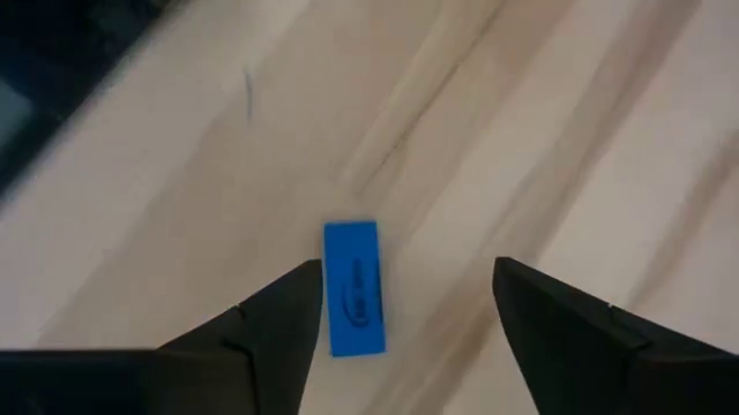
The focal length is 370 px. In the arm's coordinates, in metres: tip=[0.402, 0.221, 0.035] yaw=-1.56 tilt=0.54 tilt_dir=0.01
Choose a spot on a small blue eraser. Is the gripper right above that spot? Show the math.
Small blue eraser: pixel (350, 236)
Spot straight below the gripper: (398, 274)
Offset right in the picture: about -0.018 m
Offset up in the picture: about 0.014 m
Picture right, in the arm's axes = (cos(yaw), sin(yaw)) = (cos(-1.56), sin(-1.56)) = (0.011, -1.000)
Picture up, in the arm's axes = (-sin(yaw), cos(yaw)) = (1.000, 0.011)
Move = offset right * picture right + offset up * picture up = -0.018 * (0.011, -1.000) + 0.014 * (1.000, 0.011) = (0.014, 0.018) m
Goal = tip + move = (0.402, 0.221) + (0.014, 0.018) = (0.416, 0.239) m
Length of the move = sqrt(0.014^2 + 0.018^2) = 0.023 m
Lined up (within 0.02 m)? 0.023 >= 0.02, so no
